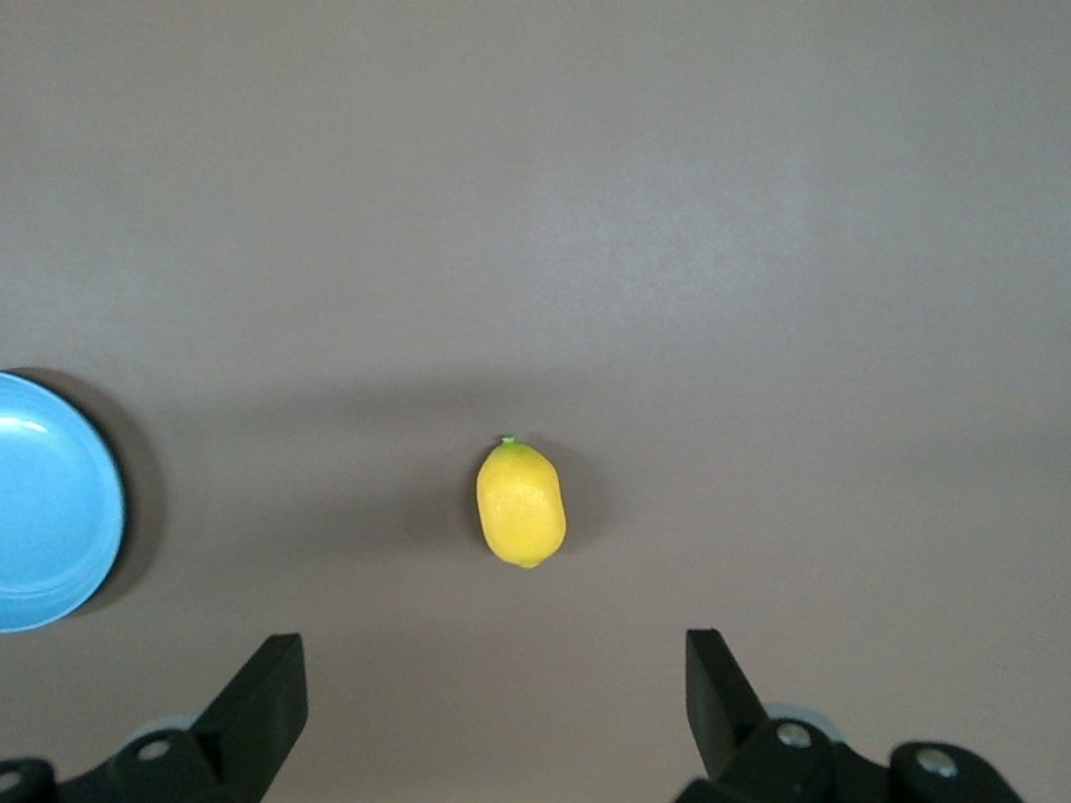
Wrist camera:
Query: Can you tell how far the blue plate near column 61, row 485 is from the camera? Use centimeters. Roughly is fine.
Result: around 48 centimeters
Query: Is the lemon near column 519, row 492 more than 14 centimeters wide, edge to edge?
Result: no
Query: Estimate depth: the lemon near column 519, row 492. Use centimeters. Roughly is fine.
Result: around 44 centimeters
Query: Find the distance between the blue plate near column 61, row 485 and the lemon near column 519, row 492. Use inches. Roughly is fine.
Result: around 14 inches
